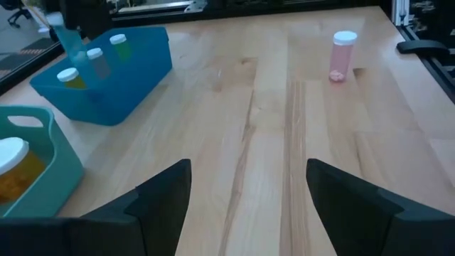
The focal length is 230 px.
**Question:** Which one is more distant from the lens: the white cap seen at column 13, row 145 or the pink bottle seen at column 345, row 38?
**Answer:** Farther: the pink bottle

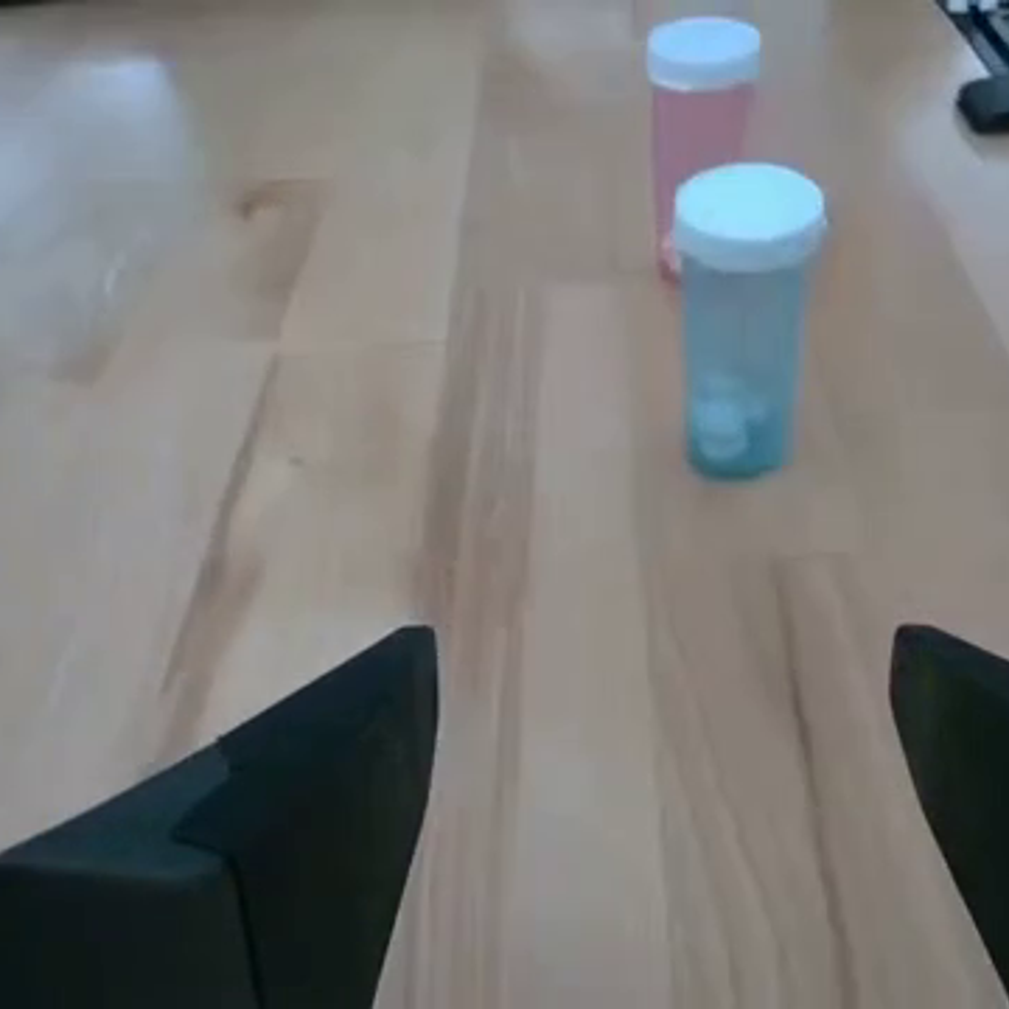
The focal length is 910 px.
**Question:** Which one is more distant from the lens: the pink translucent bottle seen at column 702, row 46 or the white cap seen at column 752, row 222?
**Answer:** Farther: the pink translucent bottle

